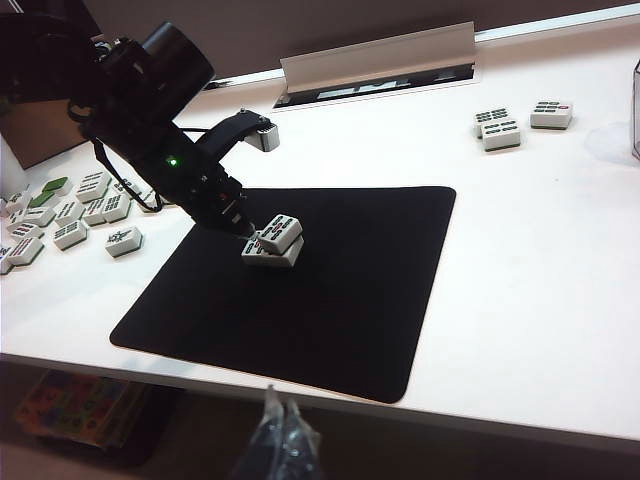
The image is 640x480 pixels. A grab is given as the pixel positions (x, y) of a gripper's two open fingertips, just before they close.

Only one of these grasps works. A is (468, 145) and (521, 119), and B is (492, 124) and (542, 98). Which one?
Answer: A

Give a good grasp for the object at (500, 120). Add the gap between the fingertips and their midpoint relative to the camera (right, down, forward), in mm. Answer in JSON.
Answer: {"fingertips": [[470, 140], [521, 127]], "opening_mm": 66, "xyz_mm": [227, -140, 608]}

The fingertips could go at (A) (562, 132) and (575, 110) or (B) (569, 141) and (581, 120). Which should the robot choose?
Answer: A

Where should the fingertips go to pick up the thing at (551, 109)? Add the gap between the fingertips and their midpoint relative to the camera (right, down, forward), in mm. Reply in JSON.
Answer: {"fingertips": [[524, 125], [576, 115]], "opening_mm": 62, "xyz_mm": [292, -154, 595]}

